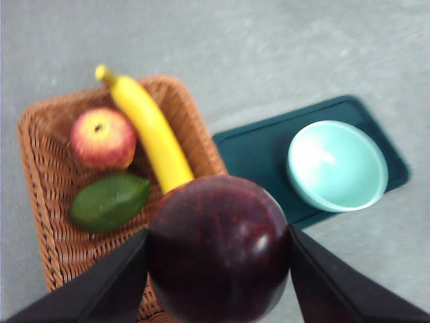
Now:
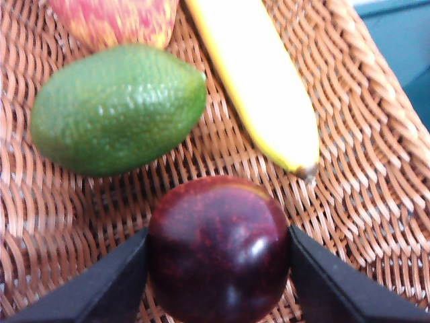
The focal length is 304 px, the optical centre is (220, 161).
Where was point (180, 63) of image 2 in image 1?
[136, 180]
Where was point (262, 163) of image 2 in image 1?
hidden
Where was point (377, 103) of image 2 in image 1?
hidden
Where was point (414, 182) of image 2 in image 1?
hidden
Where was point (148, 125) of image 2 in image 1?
[122, 211]
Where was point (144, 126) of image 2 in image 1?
[119, 211]
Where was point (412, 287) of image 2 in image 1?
hidden
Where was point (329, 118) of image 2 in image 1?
hidden
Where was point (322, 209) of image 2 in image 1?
hidden
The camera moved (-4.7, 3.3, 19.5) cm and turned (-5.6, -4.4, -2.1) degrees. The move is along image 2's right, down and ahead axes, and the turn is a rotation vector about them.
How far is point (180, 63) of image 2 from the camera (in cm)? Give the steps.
In image 1: (136, 180)
Lens distortion: small
Corrected for the turn = (136, 180) rotated by (5.6, 4.4, 2.1) degrees = (161, 148)
Shift in y = 148 - 63 = 85 px
Pixels from centre = 148 - 161 = -13 px
Depth = (focal length * move down - pixels from centre * move ahead) / shift = (304 * 3.3 - (-13) * 19.5) / 85 = (1003.2 - (-253.5)) / 85 = 1256.7 / 85 = 14.8 cm
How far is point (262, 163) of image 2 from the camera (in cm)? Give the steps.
In image 1: hidden, so can't triangulate
Depth ≈ 18.4 cm
